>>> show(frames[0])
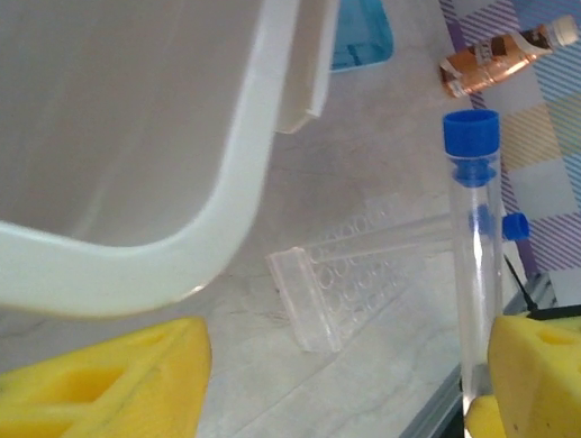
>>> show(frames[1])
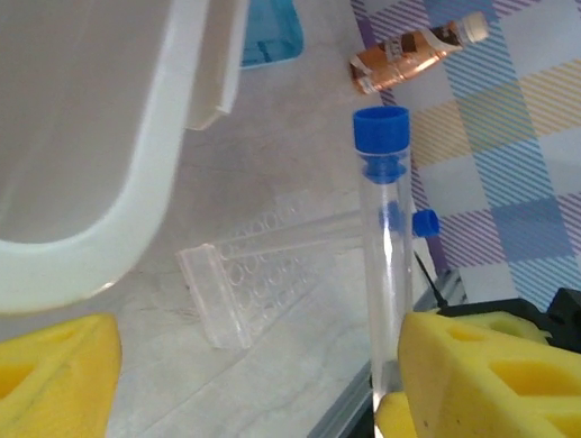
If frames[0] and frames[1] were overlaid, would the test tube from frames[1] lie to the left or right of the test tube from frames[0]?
Left
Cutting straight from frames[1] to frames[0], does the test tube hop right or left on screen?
Right
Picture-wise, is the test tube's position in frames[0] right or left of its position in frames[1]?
Right
